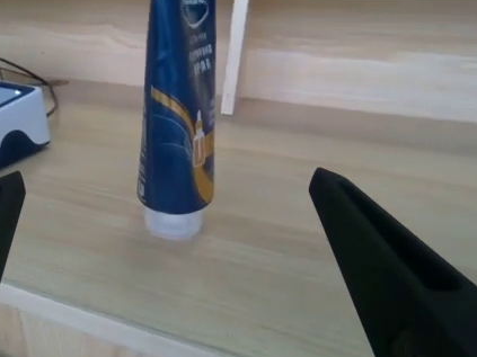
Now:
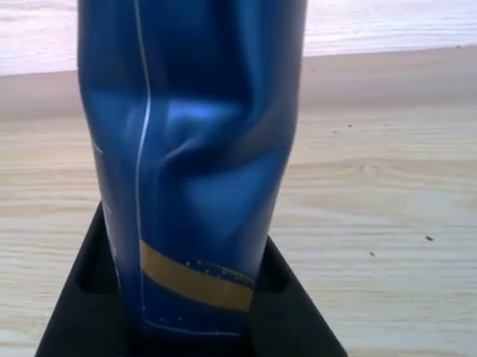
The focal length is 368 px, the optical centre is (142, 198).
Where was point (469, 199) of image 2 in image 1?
[396, 188]
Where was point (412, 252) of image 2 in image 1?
hidden
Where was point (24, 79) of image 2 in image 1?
[132, 87]
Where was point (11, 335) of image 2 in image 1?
[108, 189]
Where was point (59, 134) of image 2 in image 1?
hidden
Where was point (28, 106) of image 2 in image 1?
[133, 101]
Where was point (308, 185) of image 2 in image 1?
[298, 165]
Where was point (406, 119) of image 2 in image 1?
[385, 148]
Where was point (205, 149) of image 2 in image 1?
moved
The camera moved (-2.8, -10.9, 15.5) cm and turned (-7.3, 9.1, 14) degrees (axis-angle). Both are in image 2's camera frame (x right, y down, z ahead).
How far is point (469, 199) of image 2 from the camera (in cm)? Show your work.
Same point in image 1: (396, 188)
Lens distortion: too large to triangulate
Estimated depth ≈ 22.3 cm
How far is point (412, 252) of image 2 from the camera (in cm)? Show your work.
Same point in image 1: hidden, so can't triangulate
Estimated depth ≈ 19.9 cm
